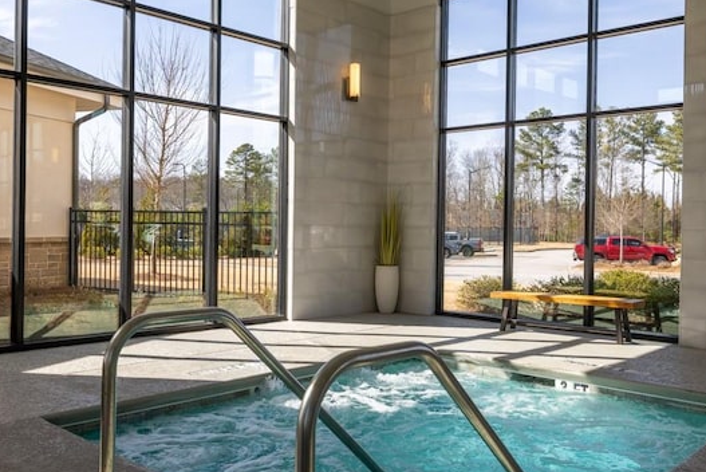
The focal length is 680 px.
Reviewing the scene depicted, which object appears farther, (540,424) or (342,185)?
(342,185)

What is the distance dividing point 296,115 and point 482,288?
2777mm

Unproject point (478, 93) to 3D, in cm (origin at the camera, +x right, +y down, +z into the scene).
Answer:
(140, -158, 754)

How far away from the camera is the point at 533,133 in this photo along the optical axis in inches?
279

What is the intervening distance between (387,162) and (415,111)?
2.33 ft

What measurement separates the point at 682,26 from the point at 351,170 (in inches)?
143

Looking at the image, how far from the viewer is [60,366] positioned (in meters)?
4.80

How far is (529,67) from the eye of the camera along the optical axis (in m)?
7.12

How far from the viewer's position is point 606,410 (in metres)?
4.13

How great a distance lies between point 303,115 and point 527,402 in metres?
4.15

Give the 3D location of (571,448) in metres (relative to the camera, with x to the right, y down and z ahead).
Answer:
(1.14, 1.11, 3.55)

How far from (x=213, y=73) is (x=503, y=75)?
9.99 ft

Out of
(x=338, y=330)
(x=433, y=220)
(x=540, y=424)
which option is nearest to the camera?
(x=540, y=424)

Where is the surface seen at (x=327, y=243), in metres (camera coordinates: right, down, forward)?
(-0.28, 0.08, 7.61)

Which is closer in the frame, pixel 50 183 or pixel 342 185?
pixel 50 183

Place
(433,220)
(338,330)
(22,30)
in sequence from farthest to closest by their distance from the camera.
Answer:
(433,220) → (338,330) → (22,30)

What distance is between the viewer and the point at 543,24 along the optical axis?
7009mm

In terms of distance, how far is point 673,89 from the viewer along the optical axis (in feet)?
20.1

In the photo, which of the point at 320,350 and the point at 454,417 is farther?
the point at 320,350

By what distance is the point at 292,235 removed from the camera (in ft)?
24.0

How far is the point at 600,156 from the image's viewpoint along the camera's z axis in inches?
260

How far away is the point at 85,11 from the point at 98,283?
2.32 meters

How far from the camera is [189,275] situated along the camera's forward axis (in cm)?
657
